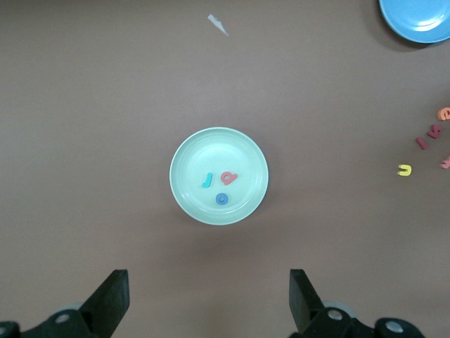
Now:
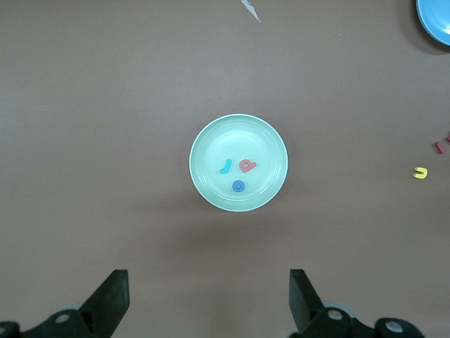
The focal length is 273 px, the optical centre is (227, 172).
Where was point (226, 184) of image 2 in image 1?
[209, 198]
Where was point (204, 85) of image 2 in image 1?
[179, 102]
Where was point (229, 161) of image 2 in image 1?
[210, 175]
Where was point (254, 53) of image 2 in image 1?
[225, 66]
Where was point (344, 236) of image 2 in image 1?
[333, 241]
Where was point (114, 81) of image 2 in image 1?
[90, 106]
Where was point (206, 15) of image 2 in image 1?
[174, 34]
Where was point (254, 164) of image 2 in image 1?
[236, 176]
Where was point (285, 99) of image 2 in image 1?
[260, 109]
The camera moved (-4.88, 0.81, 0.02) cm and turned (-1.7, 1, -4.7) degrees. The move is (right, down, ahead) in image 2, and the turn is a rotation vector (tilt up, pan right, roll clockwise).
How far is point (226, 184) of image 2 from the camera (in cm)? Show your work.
Match in image 1: (209, 198)
Lens distortion: small
With the camera's turn undone = (209, 198) rotated by (1.7, -1, 4.7) degrees = (203, 188)
Parallax in x = 203 - 226 = -23 px
Pixels from centre = 203 - 227 = -24 px
Depth = (focal length * move right - pixels from centre * move ahead) / parallax = (273 * (-4.88) - (-24) * 0.02) / (-23) = (-1332.24 - (-0.48)) / (-23) = -1331.76 / (-23) = 57.9 cm
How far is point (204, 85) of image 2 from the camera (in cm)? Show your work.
Match in image 1: (179, 102)
Lens distortion: small
With the camera's turn undone = (179, 102) rotated by (1.7, -1, 4.7) degrees = (180, 89)
Parallax in x = 180 - 204 = -24 px
Pixels from centre = 180 - 227 = -47 px
Depth = (focal length * move right - pixels from centre * move ahead) / parallax = (273 * (-4.88) - (-47) * 0.02) / (-24) = (-1332.24 - (-0.94)) / (-24) = -1331.3 / (-24) = 55.5 cm
